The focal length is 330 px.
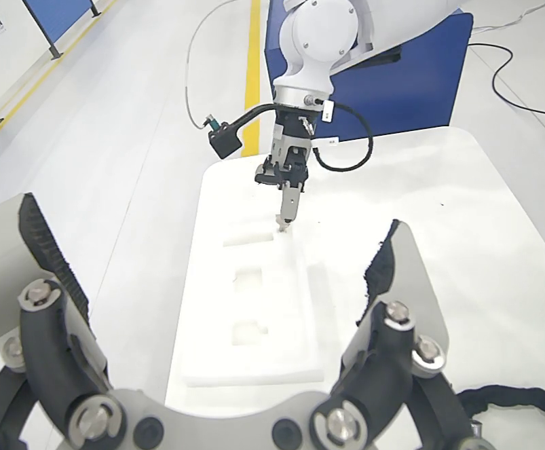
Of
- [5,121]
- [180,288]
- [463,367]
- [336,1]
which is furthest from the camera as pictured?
[5,121]

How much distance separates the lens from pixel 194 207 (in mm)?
1600

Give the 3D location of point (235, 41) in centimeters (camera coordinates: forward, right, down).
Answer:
(272.9, -31.5, -161.2)

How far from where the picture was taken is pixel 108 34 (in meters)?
3.603

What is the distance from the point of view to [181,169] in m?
1.796

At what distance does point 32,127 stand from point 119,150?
1.179 m

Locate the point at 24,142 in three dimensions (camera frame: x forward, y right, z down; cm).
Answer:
(230.9, -200.4, -66.8)

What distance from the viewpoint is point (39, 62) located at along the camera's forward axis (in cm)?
342.9

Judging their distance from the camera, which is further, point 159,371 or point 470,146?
point 159,371

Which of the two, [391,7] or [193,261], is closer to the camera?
[391,7]

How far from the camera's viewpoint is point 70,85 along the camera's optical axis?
9.347ft

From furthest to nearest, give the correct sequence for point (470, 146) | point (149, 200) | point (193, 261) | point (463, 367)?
point (149, 200) → point (470, 146) → point (193, 261) → point (463, 367)

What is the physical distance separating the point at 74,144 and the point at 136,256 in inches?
50.54

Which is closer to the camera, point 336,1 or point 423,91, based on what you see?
point 336,1

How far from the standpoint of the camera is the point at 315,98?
415mm

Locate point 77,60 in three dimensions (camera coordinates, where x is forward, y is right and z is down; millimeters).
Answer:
(3243, -2186, -1856)

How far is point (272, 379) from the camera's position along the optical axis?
0.481 metres

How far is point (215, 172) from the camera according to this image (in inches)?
31.10

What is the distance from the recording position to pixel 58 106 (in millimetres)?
2597

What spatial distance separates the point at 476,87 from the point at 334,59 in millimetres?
1788

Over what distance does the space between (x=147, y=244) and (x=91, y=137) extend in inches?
47.78

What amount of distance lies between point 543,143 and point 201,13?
3.275 meters

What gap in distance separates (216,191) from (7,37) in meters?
3.755
